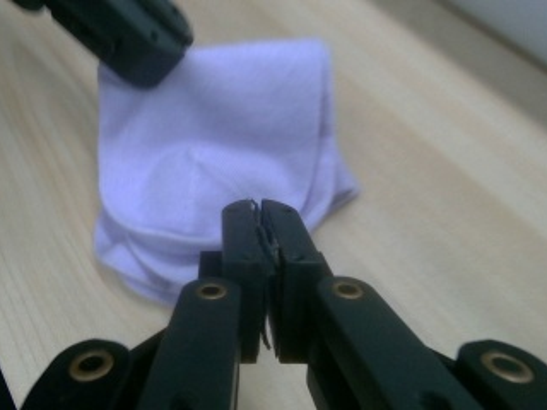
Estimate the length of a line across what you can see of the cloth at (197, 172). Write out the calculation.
Real span ~ 8.4 cm
Endpoints: (101, 191), (335, 146)
Apparent span = sqrt((335 - 101)**2 + (191 - 146)**2) = 238 px
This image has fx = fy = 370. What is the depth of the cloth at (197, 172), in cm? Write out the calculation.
Depth = focal length * real span / apparent span = 370 * 8.4 / 238 = 13.1 cm
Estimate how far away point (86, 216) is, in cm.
15.2
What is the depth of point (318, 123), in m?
0.132
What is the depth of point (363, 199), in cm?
15.1
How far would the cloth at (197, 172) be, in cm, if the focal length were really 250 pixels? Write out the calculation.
Depth = focal length * real span / apparent span = 250 * 8.4 / 238 = 8.8 cm
